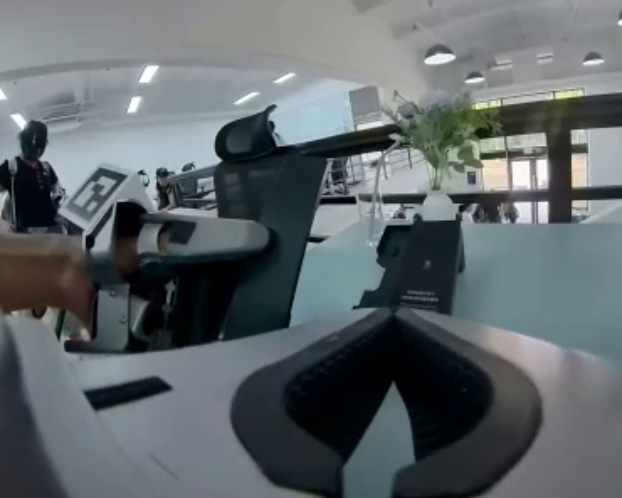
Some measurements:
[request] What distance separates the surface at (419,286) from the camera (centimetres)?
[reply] 27.9
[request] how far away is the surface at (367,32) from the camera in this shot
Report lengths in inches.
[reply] 145.4
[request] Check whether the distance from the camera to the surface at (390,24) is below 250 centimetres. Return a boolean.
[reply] False
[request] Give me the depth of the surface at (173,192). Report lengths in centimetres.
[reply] 257.6
